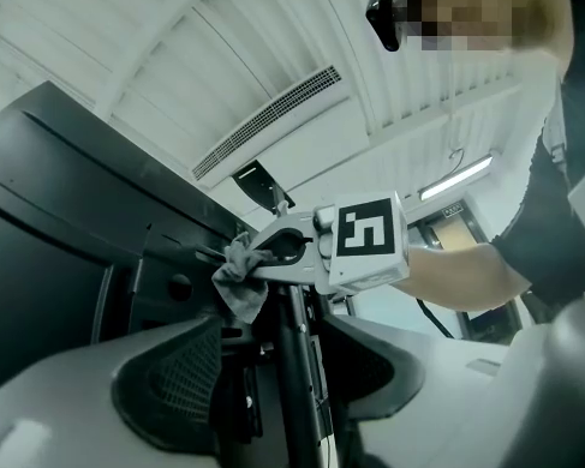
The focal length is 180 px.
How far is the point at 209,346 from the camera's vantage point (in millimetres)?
75

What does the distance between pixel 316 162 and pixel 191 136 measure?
3.691 feet

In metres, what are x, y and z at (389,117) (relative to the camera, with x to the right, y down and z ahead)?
(0.997, -1.153, 1.545)

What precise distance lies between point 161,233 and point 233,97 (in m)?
1.467

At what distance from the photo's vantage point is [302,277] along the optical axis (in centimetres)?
20.3

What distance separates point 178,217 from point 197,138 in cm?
147.0

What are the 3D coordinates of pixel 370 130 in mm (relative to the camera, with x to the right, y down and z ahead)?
(816, -1049, 1660)

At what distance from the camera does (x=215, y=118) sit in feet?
4.100

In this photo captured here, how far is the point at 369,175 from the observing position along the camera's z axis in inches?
88.54

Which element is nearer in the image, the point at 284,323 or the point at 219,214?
the point at 284,323

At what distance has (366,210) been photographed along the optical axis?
0.531ft

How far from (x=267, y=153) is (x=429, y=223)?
10.346 ft

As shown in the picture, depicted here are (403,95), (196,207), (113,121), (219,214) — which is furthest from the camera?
(403,95)

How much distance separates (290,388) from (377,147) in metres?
1.953

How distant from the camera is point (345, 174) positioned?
2.164 metres

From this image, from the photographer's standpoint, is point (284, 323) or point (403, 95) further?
point (403, 95)

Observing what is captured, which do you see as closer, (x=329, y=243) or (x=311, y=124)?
(x=329, y=243)

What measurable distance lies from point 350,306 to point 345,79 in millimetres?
3164

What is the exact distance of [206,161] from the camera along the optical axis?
52.40 inches

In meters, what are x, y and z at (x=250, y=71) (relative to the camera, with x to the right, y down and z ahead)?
(-0.270, -1.176, 1.018)

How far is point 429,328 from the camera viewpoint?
2.395 meters

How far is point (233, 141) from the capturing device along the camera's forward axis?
1.231 meters

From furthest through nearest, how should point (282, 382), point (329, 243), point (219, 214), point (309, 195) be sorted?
point (309, 195) > point (219, 214) > point (282, 382) > point (329, 243)
